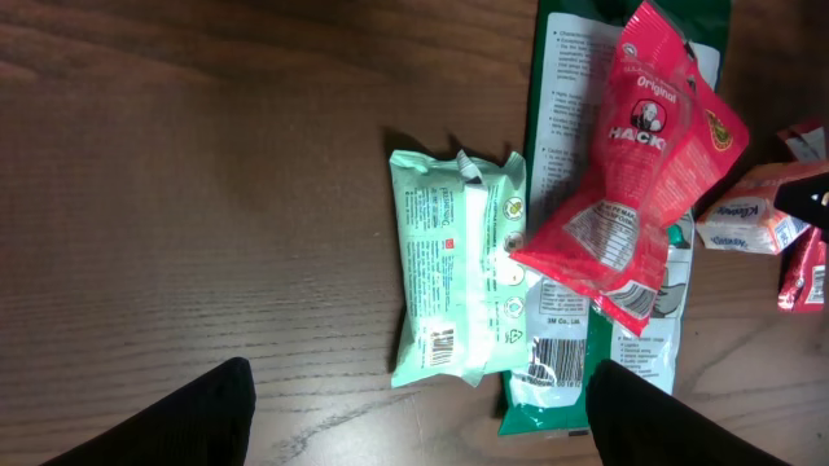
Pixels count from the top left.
1. If something struck the red snack bag near 669,136 on its left as seen in the photo, would the red snack bag near 669,136 move toward the middle or the edge of the frame?
the edge
2. Of right or left, which half of the picture contains the red snack bag near 669,136?
right
